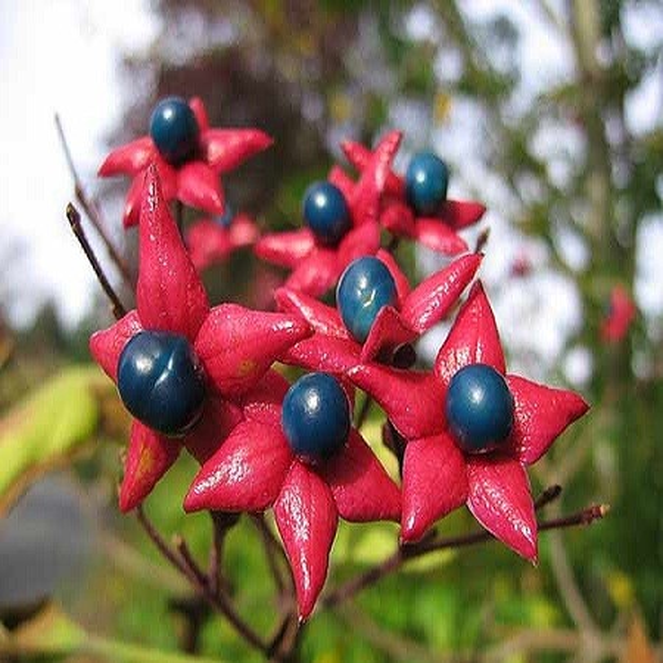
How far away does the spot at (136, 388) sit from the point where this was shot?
8.8 cm.

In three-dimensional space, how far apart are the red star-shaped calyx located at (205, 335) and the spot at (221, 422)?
0.6 cm.

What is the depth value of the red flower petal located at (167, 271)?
9.2 cm.

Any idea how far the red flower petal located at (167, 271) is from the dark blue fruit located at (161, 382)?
0.9 cm.

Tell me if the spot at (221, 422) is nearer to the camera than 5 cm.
No.

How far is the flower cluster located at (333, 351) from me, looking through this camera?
9.4 cm.

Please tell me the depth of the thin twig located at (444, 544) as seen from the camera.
10.4 cm.

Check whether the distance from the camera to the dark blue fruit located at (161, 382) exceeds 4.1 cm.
Yes.

